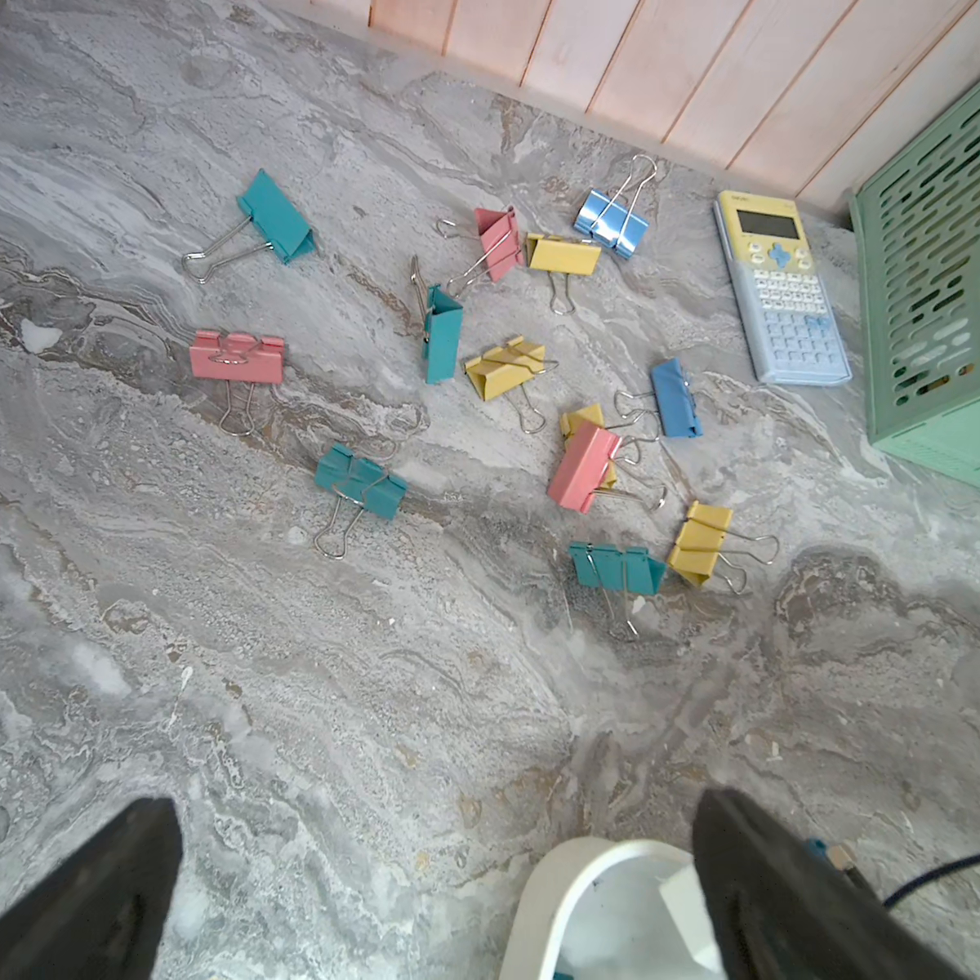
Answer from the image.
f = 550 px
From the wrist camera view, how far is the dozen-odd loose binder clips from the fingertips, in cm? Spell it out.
Twenty-two centimetres
